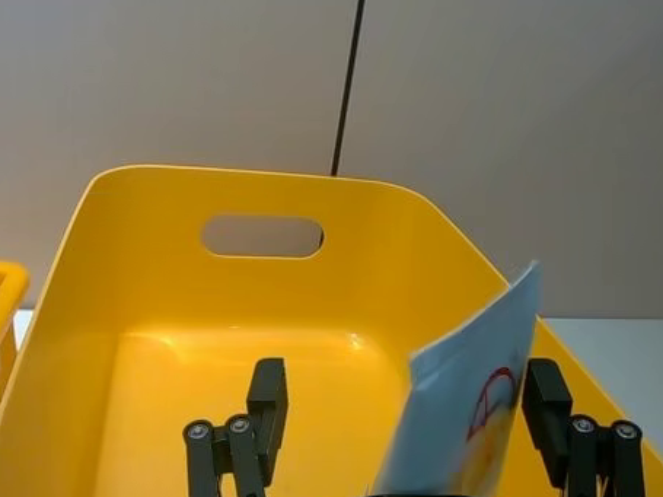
Taking depth into account, the blue tube at pixel x=468, y=405 and the spot at x=595, y=168 are 13.5in apart.
Relative to the camera, the blue tube at pixel x=468, y=405 sits at a depth of 5.6in.
The camera sees the spot at x=126, y=286 at a depth of 14.4in.
The image puts the spot at x=131, y=82 at a depth of 13.7in.
